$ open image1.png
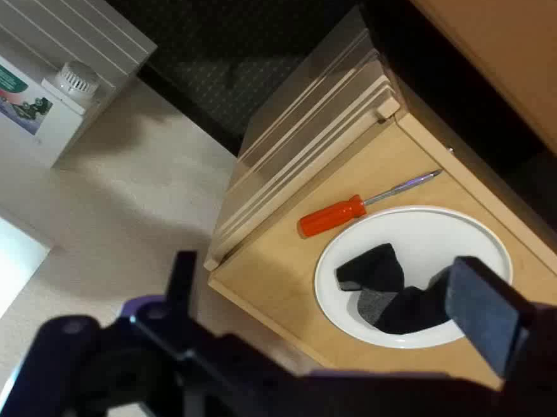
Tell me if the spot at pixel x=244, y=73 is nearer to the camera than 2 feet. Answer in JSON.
{"answer": false}
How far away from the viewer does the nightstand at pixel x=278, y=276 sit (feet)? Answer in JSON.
{"answer_ft": 2.4}
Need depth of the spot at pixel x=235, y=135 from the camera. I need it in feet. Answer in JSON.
{"answer_ft": 4.6}
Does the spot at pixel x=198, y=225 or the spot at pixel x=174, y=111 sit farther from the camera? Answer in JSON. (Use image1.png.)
{"answer": "spot at pixel x=174, y=111"}
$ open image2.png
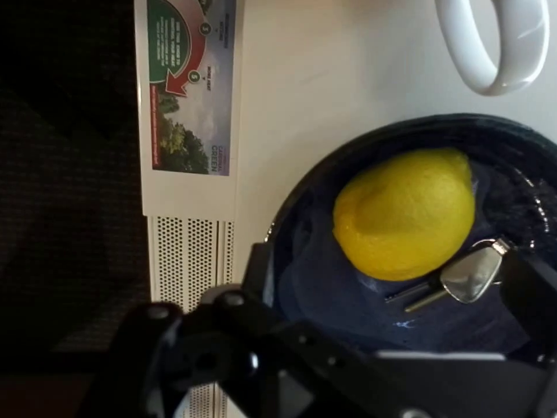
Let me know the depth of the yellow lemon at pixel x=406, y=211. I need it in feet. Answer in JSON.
{"answer_ft": 0.6}
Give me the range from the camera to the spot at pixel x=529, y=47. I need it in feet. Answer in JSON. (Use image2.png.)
{"answer_ft": 0.4}
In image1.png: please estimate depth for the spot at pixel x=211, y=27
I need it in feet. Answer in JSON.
{"answer_ft": 4.1}
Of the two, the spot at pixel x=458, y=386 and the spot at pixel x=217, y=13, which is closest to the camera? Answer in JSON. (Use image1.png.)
{"answer": "spot at pixel x=458, y=386"}
